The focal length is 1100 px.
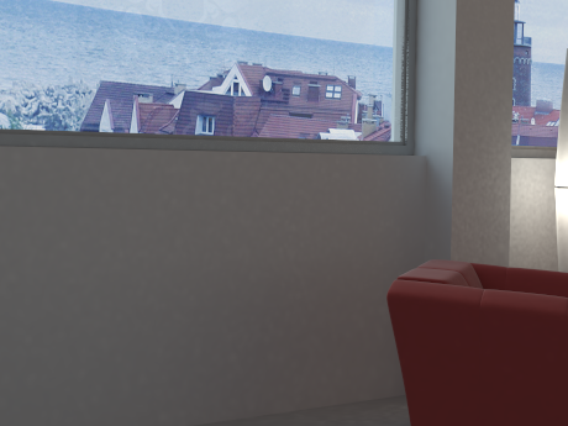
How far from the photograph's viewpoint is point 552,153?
20.2 feet

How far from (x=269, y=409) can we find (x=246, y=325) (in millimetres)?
417

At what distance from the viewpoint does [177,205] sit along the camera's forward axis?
476 cm

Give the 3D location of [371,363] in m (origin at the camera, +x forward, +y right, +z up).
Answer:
(5.39, 0.43, -0.74)

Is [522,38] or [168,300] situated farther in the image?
[522,38]

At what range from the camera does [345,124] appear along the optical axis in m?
5.38

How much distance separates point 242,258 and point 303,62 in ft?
3.29

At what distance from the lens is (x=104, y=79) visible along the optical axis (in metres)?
4.68

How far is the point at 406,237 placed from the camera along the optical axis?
5.47 m

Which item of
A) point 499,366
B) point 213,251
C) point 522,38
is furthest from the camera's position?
point 522,38

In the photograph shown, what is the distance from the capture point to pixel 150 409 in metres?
4.75

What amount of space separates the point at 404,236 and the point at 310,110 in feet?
2.62

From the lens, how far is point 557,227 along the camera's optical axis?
5586 millimetres

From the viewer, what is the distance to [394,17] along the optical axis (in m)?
5.51

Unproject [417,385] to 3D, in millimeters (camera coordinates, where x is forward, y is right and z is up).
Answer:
(4003, 489, -629)

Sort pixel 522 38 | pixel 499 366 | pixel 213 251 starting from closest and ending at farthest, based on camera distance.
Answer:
pixel 499 366, pixel 213 251, pixel 522 38

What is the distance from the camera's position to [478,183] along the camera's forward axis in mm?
5442

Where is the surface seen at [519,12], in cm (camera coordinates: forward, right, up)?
(599, 131, 111)

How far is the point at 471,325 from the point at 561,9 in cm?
291

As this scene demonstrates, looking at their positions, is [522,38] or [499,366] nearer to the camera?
[499,366]

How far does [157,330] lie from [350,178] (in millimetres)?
1199

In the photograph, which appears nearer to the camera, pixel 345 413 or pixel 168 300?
pixel 168 300

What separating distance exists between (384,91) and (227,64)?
36.1 inches
